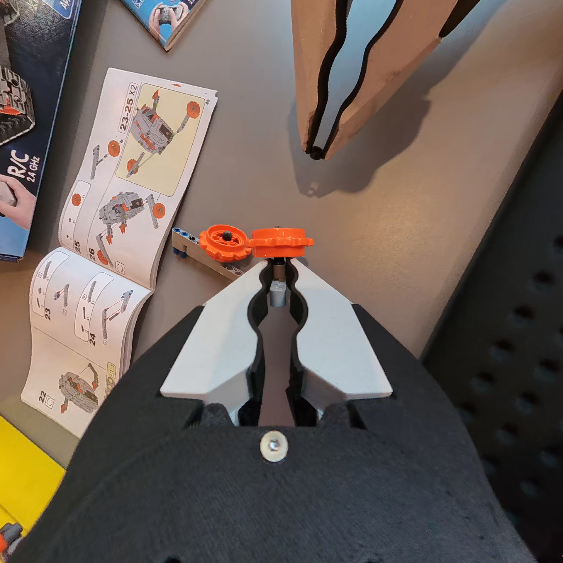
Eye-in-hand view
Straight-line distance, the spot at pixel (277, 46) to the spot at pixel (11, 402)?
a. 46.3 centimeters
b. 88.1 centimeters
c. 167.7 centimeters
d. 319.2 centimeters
a
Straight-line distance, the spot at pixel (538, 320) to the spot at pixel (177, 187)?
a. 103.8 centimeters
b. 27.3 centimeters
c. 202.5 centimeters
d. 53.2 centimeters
b
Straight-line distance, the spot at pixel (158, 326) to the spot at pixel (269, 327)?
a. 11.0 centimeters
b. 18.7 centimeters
a
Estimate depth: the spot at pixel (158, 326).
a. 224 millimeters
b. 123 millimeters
a
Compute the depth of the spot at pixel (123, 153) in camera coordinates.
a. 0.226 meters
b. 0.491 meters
a
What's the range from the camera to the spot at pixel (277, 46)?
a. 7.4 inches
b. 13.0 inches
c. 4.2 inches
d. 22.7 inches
a
